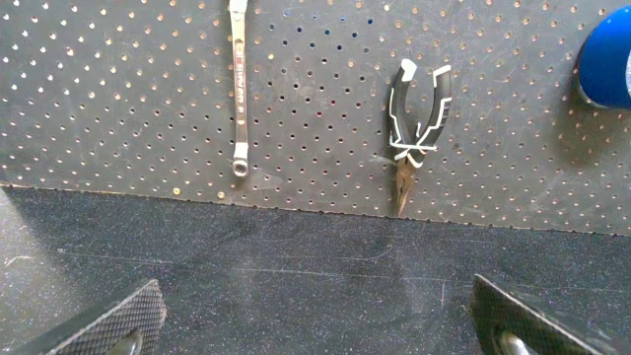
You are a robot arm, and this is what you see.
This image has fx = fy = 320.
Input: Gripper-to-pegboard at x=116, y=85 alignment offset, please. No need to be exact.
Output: 21 cm to the left and 1 cm up
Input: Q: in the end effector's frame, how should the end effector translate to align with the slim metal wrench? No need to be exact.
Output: 8 cm to the left and 5 cm up
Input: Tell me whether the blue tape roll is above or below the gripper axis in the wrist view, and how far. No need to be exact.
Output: 4 cm up
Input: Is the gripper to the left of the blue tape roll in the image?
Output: yes
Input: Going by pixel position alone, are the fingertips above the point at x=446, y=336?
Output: yes
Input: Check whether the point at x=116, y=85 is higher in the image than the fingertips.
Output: yes
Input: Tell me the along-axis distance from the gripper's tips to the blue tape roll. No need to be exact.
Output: 25 cm
